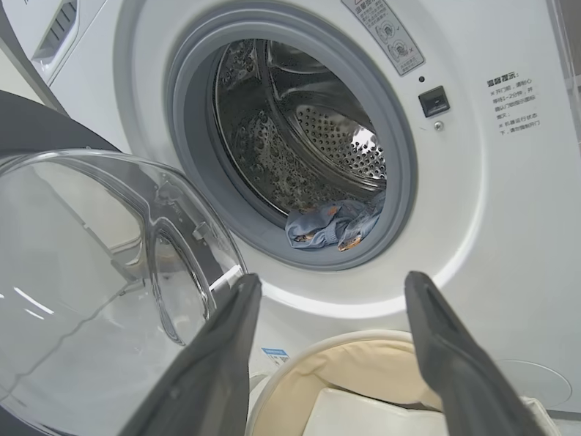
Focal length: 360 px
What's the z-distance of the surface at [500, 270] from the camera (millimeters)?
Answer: 354
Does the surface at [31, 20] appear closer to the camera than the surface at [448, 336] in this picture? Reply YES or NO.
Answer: NO
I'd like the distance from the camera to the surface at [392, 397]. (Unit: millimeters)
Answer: 527
